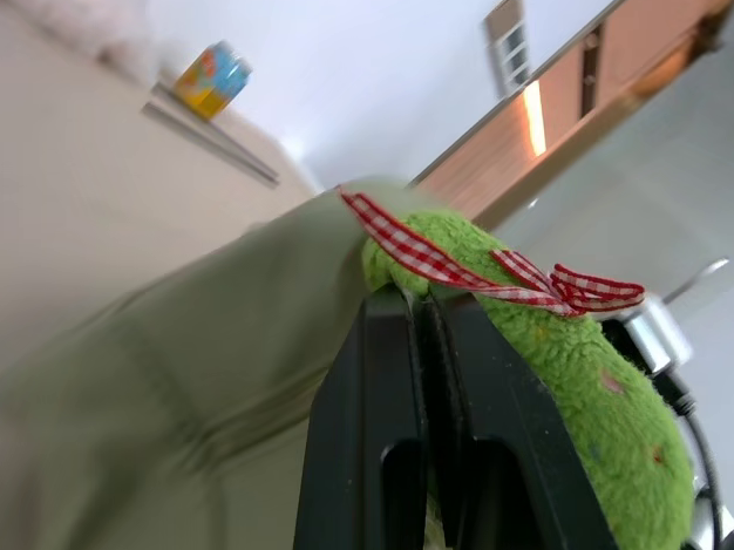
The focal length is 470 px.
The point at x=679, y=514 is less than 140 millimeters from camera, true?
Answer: yes
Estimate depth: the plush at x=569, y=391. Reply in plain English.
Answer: Depth: 87 millimeters.
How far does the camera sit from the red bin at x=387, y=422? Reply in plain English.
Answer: This image doesn't seem to have a red bin in it.
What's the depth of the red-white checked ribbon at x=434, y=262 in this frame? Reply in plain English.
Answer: 95 millimeters, roughly.
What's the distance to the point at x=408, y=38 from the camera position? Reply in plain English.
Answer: 868 millimeters from the camera.
